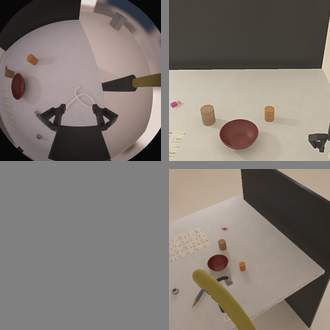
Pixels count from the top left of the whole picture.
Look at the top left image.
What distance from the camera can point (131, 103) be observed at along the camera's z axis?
109.3 cm

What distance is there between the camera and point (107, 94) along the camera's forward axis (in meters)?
1.063

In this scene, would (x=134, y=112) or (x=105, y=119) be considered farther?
(x=134, y=112)

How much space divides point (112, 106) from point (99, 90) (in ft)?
3.826

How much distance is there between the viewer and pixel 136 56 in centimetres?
141.7

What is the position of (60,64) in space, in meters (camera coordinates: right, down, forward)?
(-0.076, -0.061, 0.206)

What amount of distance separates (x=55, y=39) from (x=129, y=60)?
81.04 inches

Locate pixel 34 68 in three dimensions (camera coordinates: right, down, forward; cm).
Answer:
(-20.3, -5.2, 19.3)

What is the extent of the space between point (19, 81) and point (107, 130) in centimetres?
174.9

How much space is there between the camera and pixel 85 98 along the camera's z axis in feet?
0.643

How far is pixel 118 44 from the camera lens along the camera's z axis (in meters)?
1.356

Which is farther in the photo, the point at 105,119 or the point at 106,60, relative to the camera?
the point at 106,60

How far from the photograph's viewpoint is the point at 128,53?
53.33 inches

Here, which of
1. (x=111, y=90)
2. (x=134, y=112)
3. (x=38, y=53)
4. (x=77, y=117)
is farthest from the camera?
(x=134, y=112)

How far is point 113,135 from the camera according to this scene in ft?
2.981

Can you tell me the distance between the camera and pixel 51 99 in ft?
0.603

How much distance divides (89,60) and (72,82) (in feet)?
0.347
